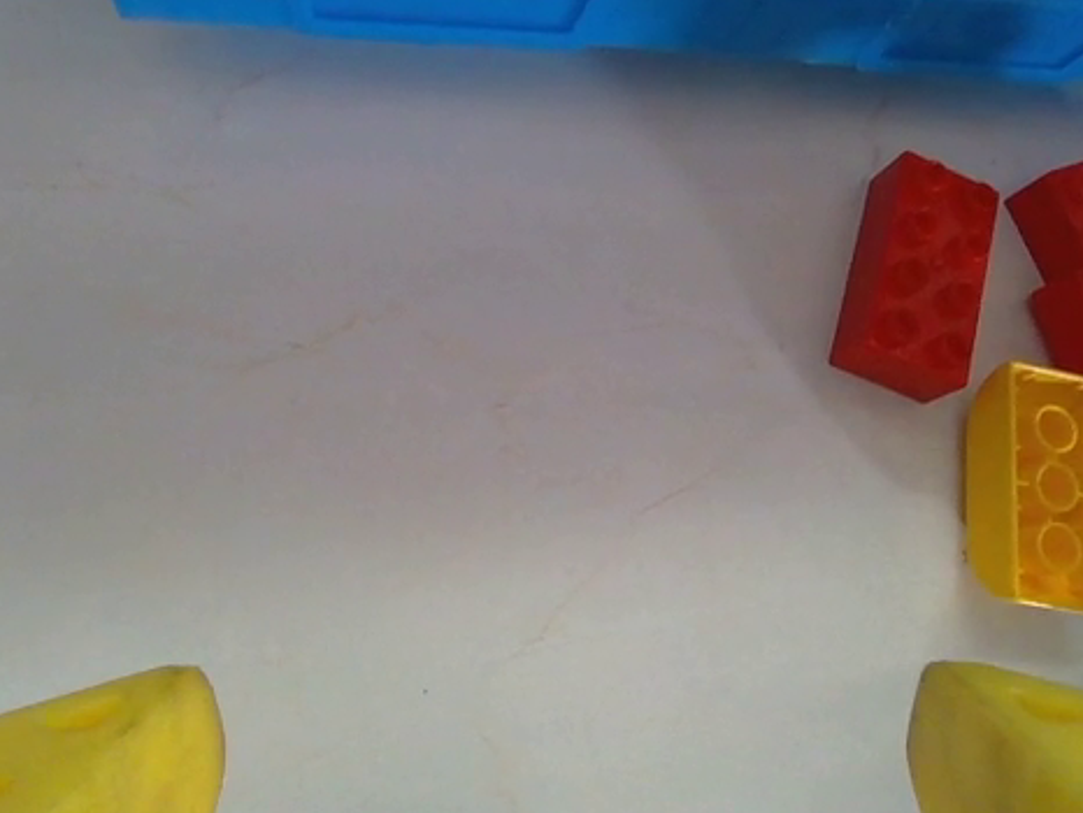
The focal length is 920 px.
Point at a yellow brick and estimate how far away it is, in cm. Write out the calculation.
Position in the image: (1042, 468)
Edge pixels: (1036, 367), (1045, 604)
Size in pixels = sqrt((1045 - 1036)**2 + (604 - 367)**2) = 237 px
Physical size ~ 6.2 cm
Distance = focal length * physical size / size in pixels = 920 * 6.2 / 237 = 24.1 cm
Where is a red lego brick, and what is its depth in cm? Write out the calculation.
Position in the image: (912, 303)
Edge pixels: (894, 388), (944, 168)
Size in pixels = sqrt((944 - 894)**2 + (388 - 168)**2) = 226 px
Physical size ~ 6.4 cm
Distance = focal length * physical size / size in pixels = 920 * 6.4 / 226 = 26.1 cm
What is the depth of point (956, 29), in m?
0.245
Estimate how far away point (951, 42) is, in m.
0.252
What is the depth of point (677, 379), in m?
0.244
